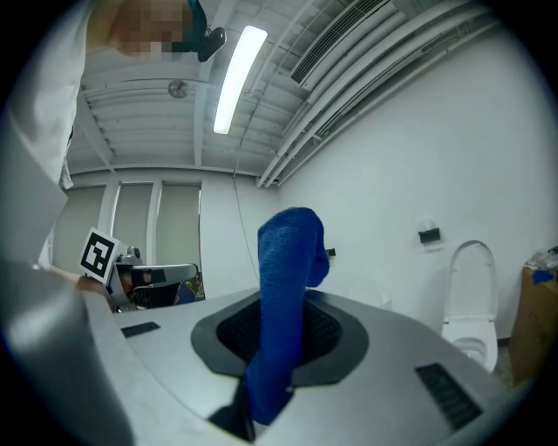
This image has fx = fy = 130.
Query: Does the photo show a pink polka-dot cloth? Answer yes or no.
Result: no
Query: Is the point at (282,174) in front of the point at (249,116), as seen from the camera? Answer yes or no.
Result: no
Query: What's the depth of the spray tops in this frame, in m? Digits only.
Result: not in view
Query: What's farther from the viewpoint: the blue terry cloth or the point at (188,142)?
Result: point at (188,142)
